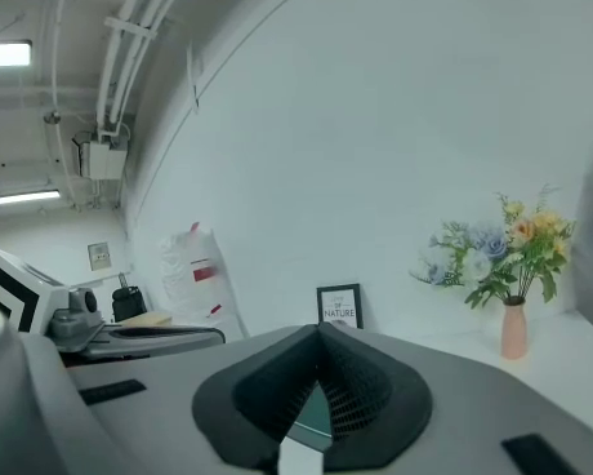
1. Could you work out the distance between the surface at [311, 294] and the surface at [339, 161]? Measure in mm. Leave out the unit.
463
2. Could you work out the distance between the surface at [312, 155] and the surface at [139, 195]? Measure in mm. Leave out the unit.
2772
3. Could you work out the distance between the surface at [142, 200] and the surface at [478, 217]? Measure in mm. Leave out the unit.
3061
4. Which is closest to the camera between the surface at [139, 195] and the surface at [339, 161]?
surface at [339, 161]
